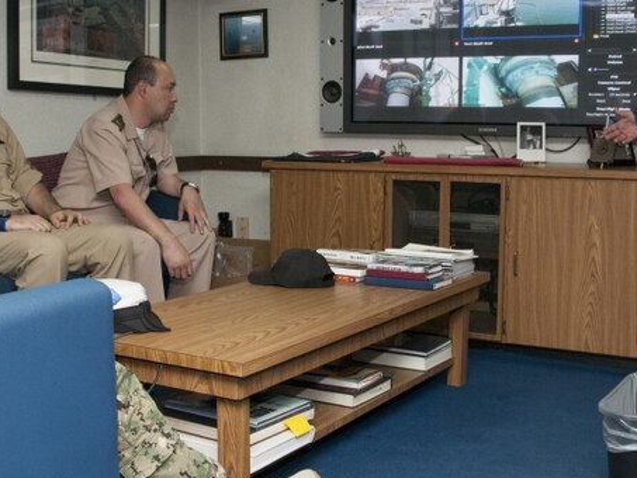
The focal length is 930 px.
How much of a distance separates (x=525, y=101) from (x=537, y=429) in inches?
74.5

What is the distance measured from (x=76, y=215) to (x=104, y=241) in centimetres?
35

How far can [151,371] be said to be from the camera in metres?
2.24

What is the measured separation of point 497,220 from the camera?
13.2 ft

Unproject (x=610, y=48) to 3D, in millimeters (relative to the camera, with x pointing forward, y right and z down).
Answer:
(4172, 1316, -858)

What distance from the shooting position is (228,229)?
17.2ft

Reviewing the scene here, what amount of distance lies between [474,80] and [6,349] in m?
3.49

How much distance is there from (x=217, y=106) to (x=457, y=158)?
5.68 feet

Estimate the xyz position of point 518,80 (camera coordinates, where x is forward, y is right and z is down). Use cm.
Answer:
(440, 95, -75)

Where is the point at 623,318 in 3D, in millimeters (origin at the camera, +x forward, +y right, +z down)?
(3734, 1224, 318)

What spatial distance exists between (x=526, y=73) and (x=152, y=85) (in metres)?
1.75

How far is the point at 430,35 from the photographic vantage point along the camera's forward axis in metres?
4.58

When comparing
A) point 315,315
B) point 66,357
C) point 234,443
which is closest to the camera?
point 66,357

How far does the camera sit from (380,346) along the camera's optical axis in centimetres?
337

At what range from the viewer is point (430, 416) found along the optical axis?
123 inches

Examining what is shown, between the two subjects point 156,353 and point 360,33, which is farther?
point 360,33

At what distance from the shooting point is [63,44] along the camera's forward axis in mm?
4488

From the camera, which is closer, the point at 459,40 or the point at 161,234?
the point at 161,234

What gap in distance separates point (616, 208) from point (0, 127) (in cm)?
255

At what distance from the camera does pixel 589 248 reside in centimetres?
378

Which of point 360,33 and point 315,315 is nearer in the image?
point 315,315

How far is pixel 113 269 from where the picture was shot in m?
3.58

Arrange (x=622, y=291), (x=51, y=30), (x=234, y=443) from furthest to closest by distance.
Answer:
(x=51, y=30)
(x=622, y=291)
(x=234, y=443)
